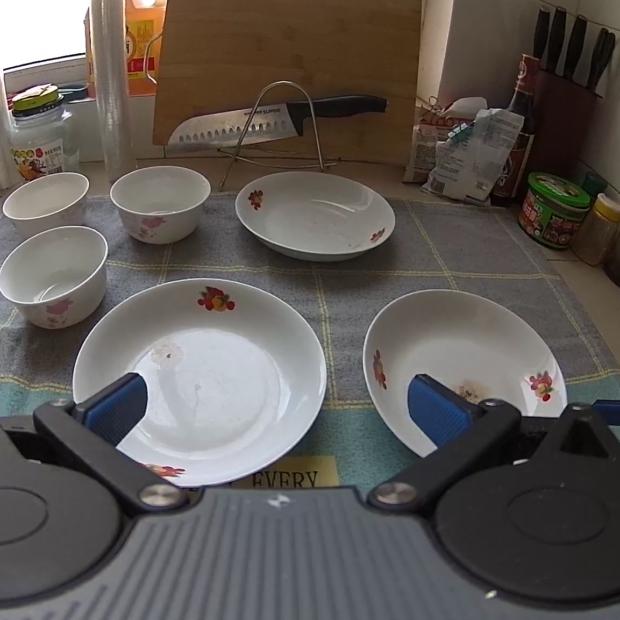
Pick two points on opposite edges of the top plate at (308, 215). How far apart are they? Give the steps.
Actual size: about 17.9 cm
Edges: (236, 210), (394, 222)
Apparent size = sqrt((394 - 236)^2 + (222 - 210)^2) = 158 px
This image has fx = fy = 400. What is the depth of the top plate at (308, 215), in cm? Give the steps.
Depth = focal length * actual size / apparent size = 400 * 17.9 / 158 = 45.3 cm
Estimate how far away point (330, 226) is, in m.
0.47
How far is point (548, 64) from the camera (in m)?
0.48
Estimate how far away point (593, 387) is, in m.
0.30
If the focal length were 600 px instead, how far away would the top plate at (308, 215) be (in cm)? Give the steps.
Depth = focal length * actual size / apparent size = 600 * 17.9 / 158 = 68.0 cm
